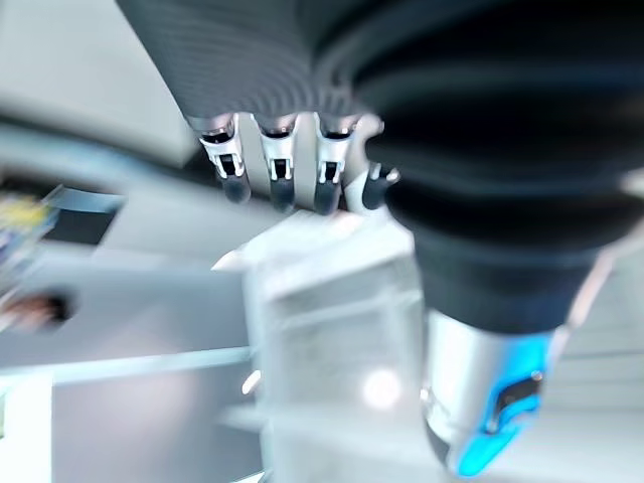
**Question:** Where along the depth axis is the point at 123,116, counting from the camera? Round it. Use a full sentence.
**Answer:** Looking through the camera, the point at 123,116 is about 60 cm away.

**Question:** Where along the depth axis is the point at 438,145, counting from the camera? Round it. Use a full sentence.
**Answer:** Looking through the camera, the point at 438,145 is about 6 cm away.

**Question:** Where along the depth axis is the point at 437,229, counting from the camera? Round it. Use a full sentence.
**Answer:** Looking through the camera, the point at 437,229 is about 7 cm away.

**Question:** Where along the depth axis is the point at 517,75, counting from the camera? Round it. Use a full sentence.
**Answer:** Looking through the camera, the point at 517,75 is about 5 cm away.

**Question:** Where along the depth axis is the point at 431,341, counting from the camera? Round it. Use a full sentence.
**Answer:** Looking through the camera, the point at 431,341 is about 14 cm away.

